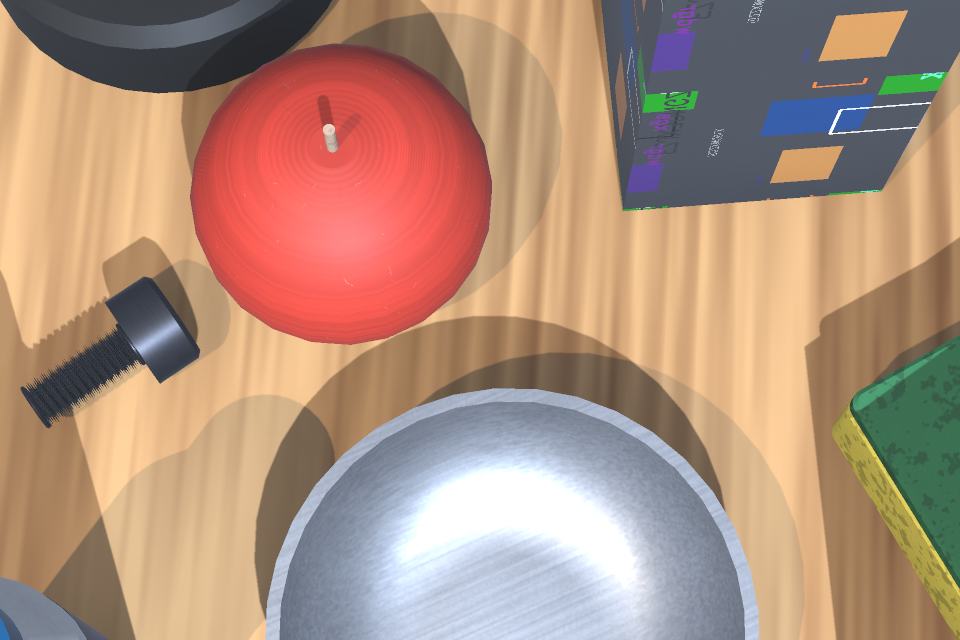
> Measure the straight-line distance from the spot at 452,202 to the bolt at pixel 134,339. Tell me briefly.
Best guess: 8.1 centimetres.
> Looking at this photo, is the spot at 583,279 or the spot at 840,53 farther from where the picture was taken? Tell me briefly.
The spot at 583,279 is further.
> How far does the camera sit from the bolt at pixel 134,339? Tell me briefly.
The depth is 46.6 centimetres.
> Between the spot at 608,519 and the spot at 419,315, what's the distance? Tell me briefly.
About 6.4 centimetres, straight-line.
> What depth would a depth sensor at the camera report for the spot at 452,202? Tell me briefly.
Around 44.4 centimetres.
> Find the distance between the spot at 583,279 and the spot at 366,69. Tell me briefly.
Around 8.1 centimetres, point to point.
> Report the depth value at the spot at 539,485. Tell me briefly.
About 47.1 centimetres.
